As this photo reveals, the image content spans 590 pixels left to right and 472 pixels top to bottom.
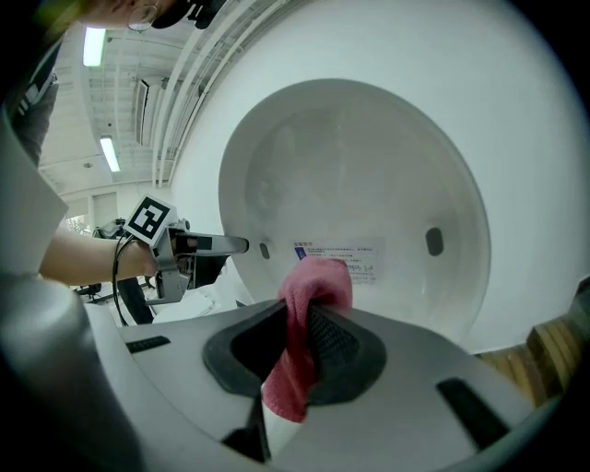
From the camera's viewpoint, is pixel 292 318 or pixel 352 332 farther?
pixel 292 318

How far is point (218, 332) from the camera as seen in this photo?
54mm

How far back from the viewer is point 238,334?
0.185ft

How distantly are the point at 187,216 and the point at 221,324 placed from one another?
259.1 cm

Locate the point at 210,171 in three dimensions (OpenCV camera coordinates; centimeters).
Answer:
(-87.7, -63.1, 121.9)

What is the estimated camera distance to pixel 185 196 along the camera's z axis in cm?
186.7

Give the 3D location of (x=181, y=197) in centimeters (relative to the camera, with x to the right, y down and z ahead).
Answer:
(-212.5, -66.4, 208.9)

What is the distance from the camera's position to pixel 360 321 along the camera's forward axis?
6.7 cm

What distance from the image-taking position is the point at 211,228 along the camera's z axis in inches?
55.01

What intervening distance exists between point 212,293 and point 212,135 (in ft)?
4.866

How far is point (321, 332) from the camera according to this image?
8.1 centimetres

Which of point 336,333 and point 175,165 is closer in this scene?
point 336,333

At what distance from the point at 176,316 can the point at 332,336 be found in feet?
3.646

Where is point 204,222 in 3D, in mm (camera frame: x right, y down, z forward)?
(-1123, -136, 1507)

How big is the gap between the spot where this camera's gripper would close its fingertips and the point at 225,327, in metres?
0.056

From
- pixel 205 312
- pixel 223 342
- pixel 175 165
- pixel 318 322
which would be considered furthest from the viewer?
pixel 175 165

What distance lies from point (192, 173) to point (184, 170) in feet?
1.547

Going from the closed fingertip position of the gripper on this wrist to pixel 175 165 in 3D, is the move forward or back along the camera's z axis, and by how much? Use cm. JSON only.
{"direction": "forward", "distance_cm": 206.6}

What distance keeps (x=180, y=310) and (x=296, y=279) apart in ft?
3.754

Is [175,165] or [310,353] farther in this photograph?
[175,165]

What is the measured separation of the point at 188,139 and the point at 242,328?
106.70 inches

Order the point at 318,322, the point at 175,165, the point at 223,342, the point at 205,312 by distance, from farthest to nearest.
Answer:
the point at 175,165 > the point at 205,312 > the point at 318,322 > the point at 223,342

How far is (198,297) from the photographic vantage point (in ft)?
2.883

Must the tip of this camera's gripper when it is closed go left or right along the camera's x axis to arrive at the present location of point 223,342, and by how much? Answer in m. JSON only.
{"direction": "left", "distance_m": 0.026}

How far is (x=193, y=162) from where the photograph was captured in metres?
1.520

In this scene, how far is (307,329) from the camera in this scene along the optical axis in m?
0.096

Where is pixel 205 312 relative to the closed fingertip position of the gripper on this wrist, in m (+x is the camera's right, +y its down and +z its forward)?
(-0.575, 0.450, 0.615)
